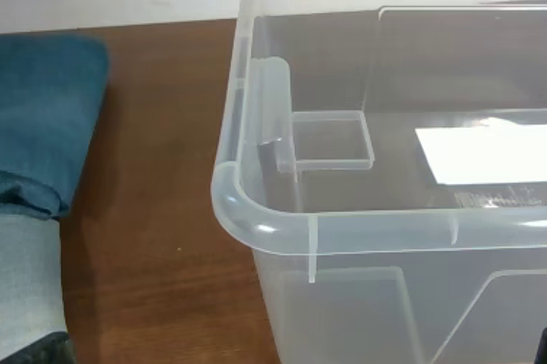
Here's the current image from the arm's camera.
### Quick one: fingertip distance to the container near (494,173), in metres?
~0.308 metres

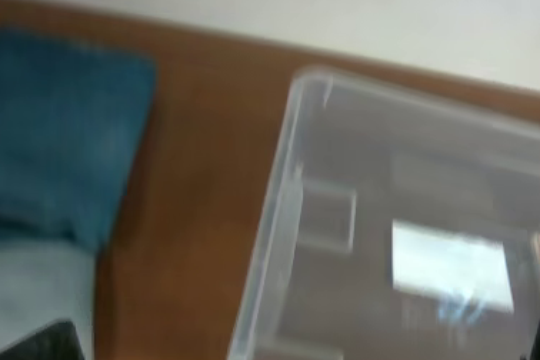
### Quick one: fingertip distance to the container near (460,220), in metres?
~0.434 metres

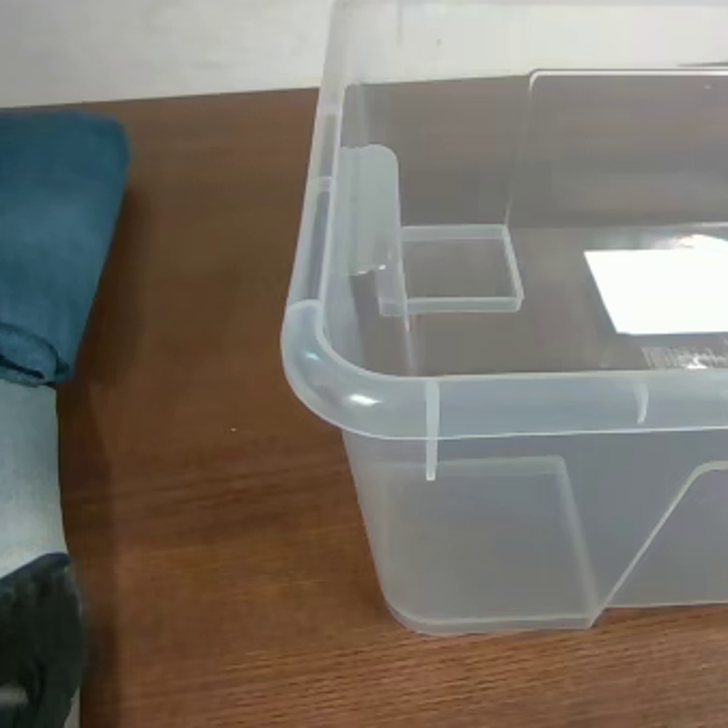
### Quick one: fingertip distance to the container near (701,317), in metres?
~0.308 metres

